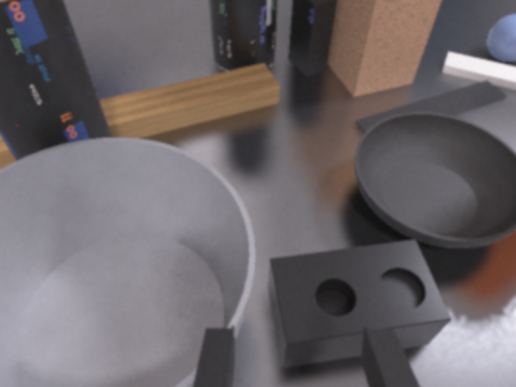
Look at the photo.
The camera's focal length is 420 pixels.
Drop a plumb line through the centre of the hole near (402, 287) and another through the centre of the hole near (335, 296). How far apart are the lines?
32 millimetres
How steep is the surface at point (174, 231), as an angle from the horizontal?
71 degrees
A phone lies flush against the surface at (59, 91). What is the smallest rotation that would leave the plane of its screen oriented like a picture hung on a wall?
0 degrees
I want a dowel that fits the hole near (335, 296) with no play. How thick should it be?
19 millimetres
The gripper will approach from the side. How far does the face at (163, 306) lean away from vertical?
90 degrees
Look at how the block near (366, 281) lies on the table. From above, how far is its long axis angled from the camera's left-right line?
9 degrees
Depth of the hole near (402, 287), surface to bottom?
5 millimetres
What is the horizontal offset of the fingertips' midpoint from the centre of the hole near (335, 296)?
47 millimetres
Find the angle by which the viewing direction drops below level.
50 degrees
